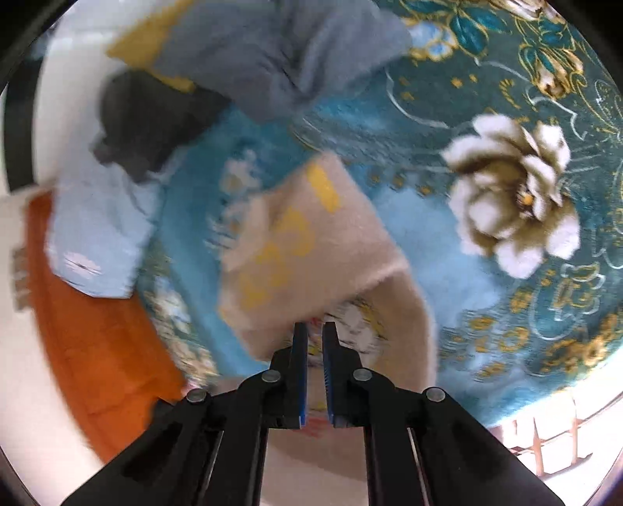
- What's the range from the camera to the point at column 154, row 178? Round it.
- Approx. 43 centimeters
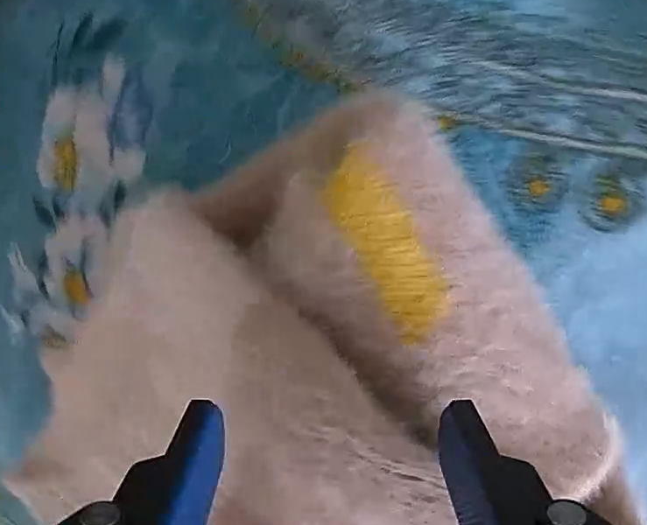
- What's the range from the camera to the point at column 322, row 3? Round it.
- Approx. 18 centimeters
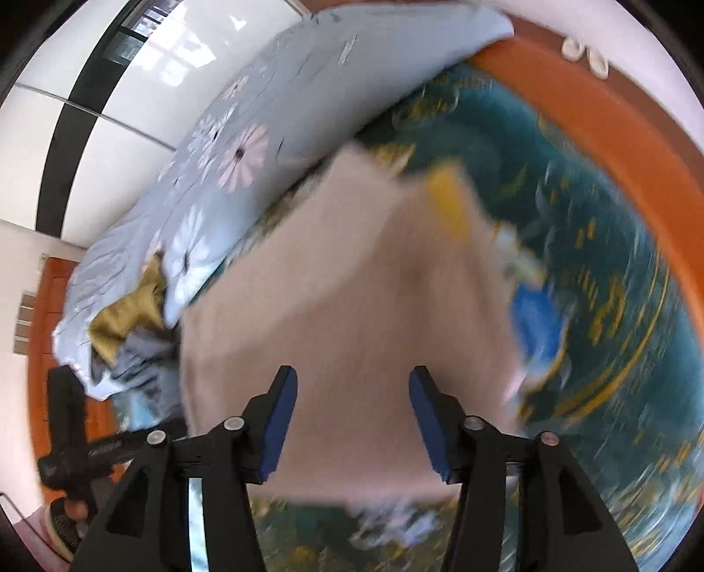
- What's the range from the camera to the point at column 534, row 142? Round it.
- Approx. 19 centimeters
